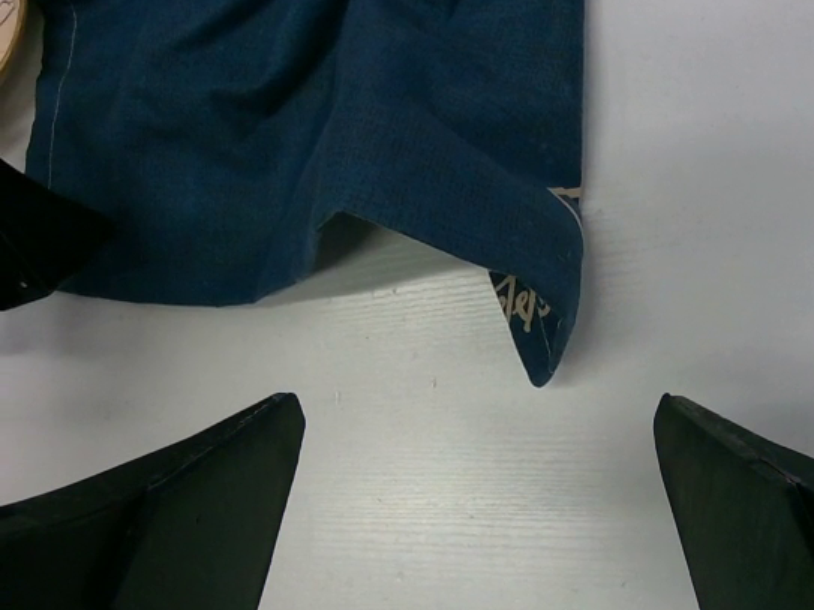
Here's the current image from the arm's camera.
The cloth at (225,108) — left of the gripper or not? Yes
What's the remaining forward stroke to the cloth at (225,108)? I'd say 0.21 metres.
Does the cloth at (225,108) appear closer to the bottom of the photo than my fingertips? No.
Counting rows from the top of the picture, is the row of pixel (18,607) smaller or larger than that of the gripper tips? The row number is larger for pixel (18,607).
